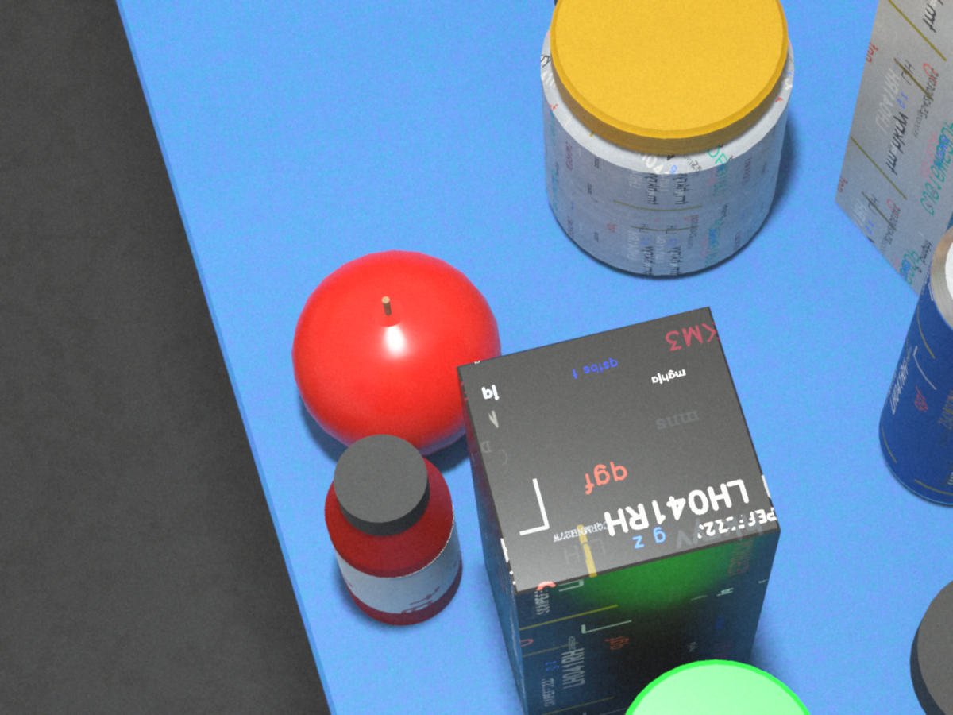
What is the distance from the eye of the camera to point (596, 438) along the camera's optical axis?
1.892 feet

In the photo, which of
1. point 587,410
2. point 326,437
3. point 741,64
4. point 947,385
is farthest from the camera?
point 326,437

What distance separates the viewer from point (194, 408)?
1.701m

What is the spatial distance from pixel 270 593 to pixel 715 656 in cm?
100.1

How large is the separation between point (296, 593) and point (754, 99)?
0.777 ft

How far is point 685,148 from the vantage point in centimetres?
70.4

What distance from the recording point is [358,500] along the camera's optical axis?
66.1cm

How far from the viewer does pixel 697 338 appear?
23.14 inches

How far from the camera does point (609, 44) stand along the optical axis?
71.1 centimetres

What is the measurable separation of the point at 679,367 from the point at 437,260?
6.65 inches

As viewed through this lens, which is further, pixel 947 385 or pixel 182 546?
pixel 182 546

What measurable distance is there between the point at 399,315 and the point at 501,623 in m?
0.112

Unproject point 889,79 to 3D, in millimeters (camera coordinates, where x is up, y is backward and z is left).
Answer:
(93, -700, -138)

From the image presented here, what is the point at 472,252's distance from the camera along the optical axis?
797 millimetres

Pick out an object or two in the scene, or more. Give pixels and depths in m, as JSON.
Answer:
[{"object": "jar", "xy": [664, 126], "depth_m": 0.697}, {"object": "box", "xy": [617, 510], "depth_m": 0.568}]

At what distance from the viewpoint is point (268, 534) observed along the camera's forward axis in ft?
5.423

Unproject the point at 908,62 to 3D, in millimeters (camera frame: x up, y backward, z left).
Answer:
(96, -681, -141)

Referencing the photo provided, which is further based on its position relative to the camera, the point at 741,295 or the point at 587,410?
the point at 741,295
